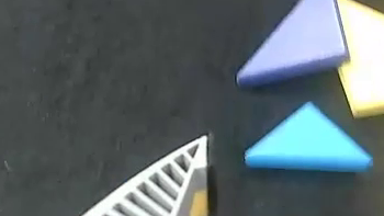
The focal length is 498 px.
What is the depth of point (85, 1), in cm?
25.3
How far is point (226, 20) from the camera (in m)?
0.240
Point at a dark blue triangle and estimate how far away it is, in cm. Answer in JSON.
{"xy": [301, 36], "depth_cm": 21.4}
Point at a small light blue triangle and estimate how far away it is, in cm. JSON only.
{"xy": [305, 151], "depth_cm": 18.9}
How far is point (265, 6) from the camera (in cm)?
24.3
